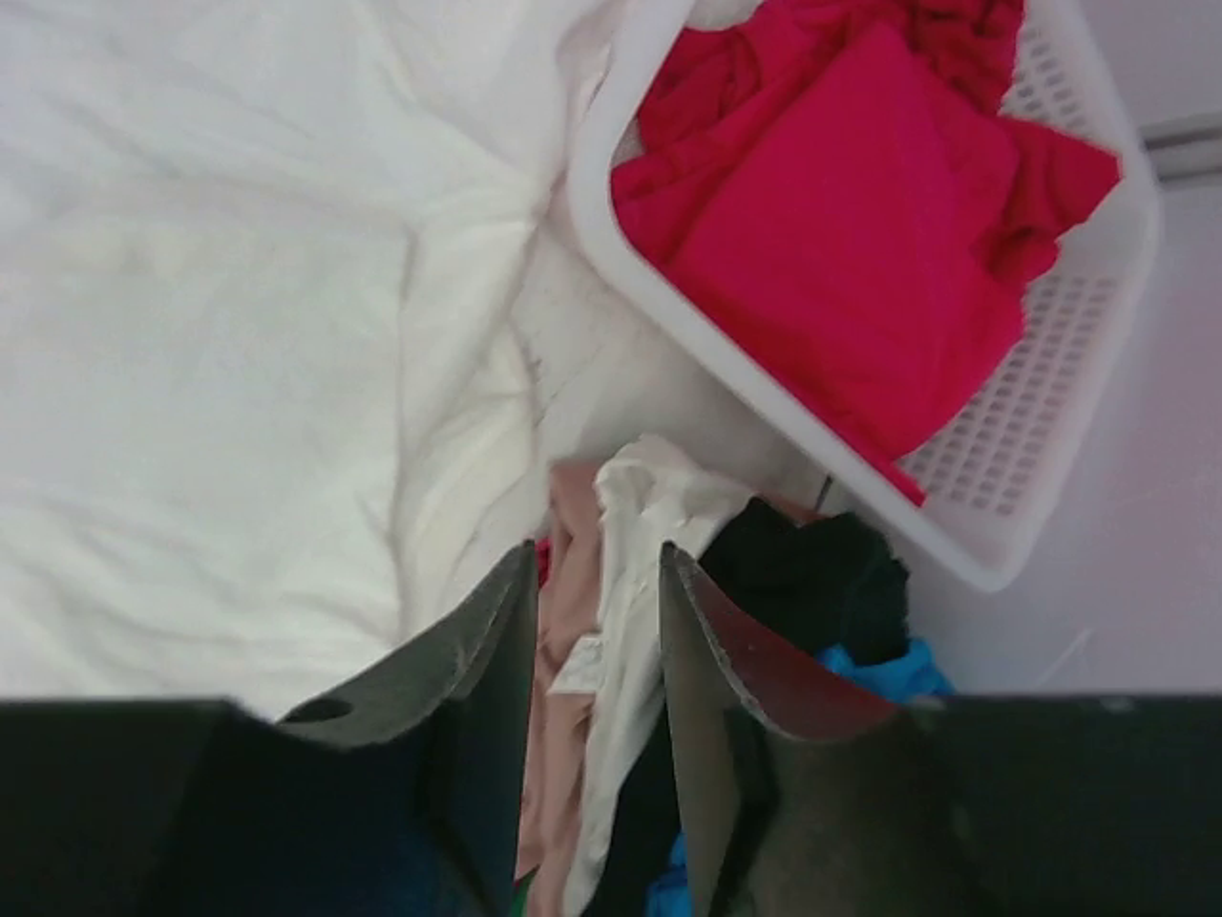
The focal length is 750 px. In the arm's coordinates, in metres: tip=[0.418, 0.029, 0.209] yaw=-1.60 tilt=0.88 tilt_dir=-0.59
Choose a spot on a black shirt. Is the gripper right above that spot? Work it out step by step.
Black shirt: at (820, 572)
Where the gripper would land: (352, 455)
Gap right in the picture ~ 0.145 m
Gap up in the picture ~ -0.044 m
Picture right, in the arm's axes = (cos(yaw), sin(yaw)) = (cos(-1.60), sin(-1.60)) = (-0.029, -1.000)
Picture up, in the arm's axes = (-sin(yaw), cos(yaw)) = (1.000, -0.029)
Move = gap right * picture right + gap up * picture up = 0.145 * (-0.029, -1.000) + (-0.044) * (1.000, -0.029) = (-0.048, -0.144) m
Goal = tip + move = (0.418, 0.029) + (-0.048, -0.144) = (0.370, -0.115) m
Length of the move = sqrt((-0.048)**2 + (-0.144)**2) = 0.152 m
Lined up (within 0.02 m)? 0.152 >= 0.02, so no
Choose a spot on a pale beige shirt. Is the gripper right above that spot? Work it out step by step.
Pale beige shirt: at (569, 593)
Where the gripper would land: (352, 455)
Gap right in the picture ~ 0.086 m
Gap up in the picture ~ -0.066 m
Picture right, in the arm's axes = (cos(yaw), sin(yaw)) = (cos(-1.60), sin(-1.60)) = (-0.029, -1.000)
Picture up, in the arm's axes = (-sin(yaw), cos(yaw)) = (1.000, -0.029)
Move = gap right * picture right + gap up * picture up = 0.086 * (-0.029, -1.000) + (-0.066) * (1.000, -0.029) = (-0.068, -0.084) m
Goal = tip + move = (0.418, 0.029) + (-0.068, -0.084) = (0.350, -0.055) m
Length of the move = sqrt((-0.068)**2 + (-0.084)**2) = 0.108 m
Lined up (within 0.02 m)? 0.108 >= 0.02, so no
